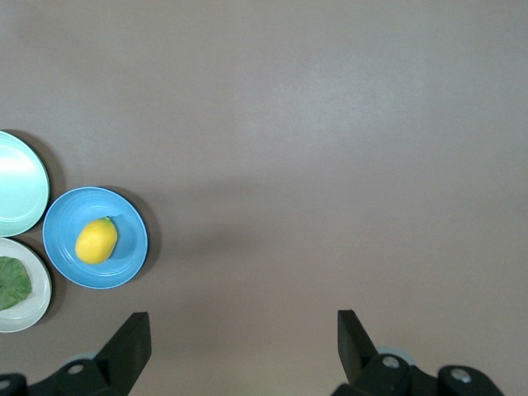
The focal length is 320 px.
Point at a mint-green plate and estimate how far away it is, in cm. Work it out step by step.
Location: (25, 183)
Edges: (24, 143), (24, 231)
Apparent size = 231 − 143 = 88 px
Real size ≈ 16.9 cm
Depth = focal length × real size / apparent size = 320 × 16.9 / 88 = 61.5 cm
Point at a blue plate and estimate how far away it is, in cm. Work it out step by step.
Location: (83, 205)
Edges: (43, 238), (147, 238)
Apparent size = 147 − 43 = 104 px
Real size ≈ 20.4 cm
Depth = focal length × real size / apparent size = 320 × 20.4 / 104 = 62.8 cm
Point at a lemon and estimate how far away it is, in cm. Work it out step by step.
Location: (97, 237)
Edges: (86, 263), (108, 218)
Apparent size = √((108 − 86)² + (263 − 218)²) = 50 px
Real size ≈ 8.8 cm
Depth = focal length × real size / apparent size = 320 × 8.8 / 50 = 56.3 cm
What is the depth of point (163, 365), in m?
0.68
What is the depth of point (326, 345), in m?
0.66
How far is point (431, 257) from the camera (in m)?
0.61
